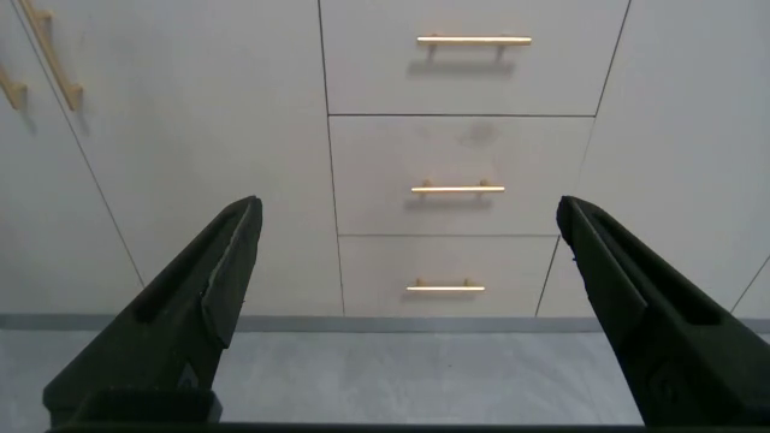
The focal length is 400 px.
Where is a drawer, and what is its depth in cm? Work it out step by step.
Pixel: (391, 77)
Edge pixels: (325, 57), (610, 57)
Span in the image = 610 − 325 = 285 px
Real span ≈ 39.4 cm
Depth = focal length × real span ÷ span in the image = 400 × 39.4 ÷ 285 = 55.3 cm
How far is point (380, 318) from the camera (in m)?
0.870
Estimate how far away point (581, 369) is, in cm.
81.6
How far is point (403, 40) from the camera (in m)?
0.525
